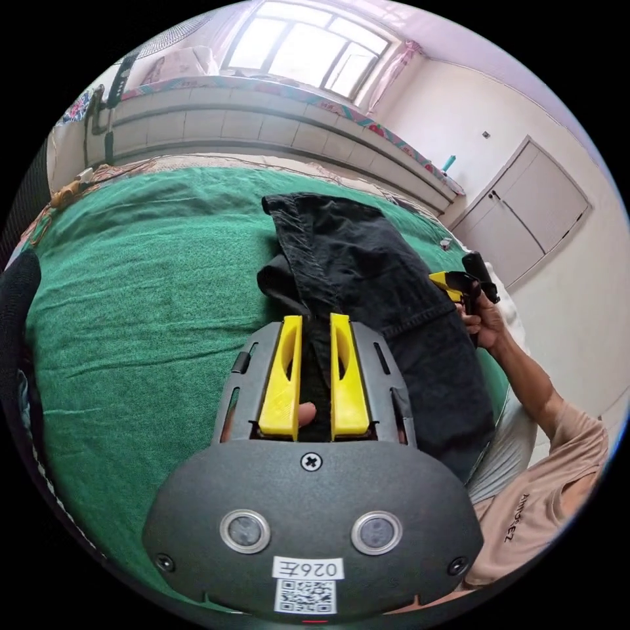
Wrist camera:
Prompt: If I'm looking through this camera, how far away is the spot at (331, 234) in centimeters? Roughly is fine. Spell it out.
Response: Twenty-seven centimetres

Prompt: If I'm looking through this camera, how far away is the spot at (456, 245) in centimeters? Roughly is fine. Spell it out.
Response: Seventy-five centimetres

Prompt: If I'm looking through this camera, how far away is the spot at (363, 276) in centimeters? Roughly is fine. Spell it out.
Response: Twenty-five centimetres

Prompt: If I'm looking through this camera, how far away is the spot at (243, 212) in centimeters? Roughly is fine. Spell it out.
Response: Twenty-eight centimetres

